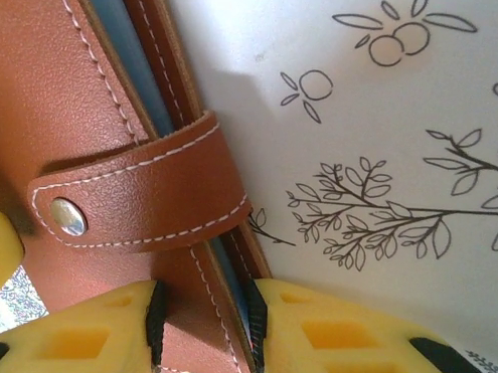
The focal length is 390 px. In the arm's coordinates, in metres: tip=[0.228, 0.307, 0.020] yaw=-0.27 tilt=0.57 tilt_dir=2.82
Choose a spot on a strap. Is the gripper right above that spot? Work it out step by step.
Strap: at (149, 195)
Spot straight below the gripper: (207, 296)
Error right in the image ≈ -0.005 m
Error up in the image ≈ 0.032 m
Image right, in the arm's axes = (cos(yaw), sin(yaw)) = (cos(-0.27), sin(-0.27)) = (0.964, -0.267)
Image up, in the arm's axes = (-sin(yaw), cos(yaw)) = (0.267, 0.964)
Move = error right × image right + error up × image up = -0.005 × (0.964, -0.267) + 0.032 × (0.267, 0.964) = (0.004, 0.032) m
Target = tip + move = (0.228, 0.307) + (0.004, 0.032) = (0.232, 0.339) m
Length of the move = √(0.004² + 0.032²) = 0.032 m
Lined up (within 0.02 m)? 0.032 ≥ 0.02, so no
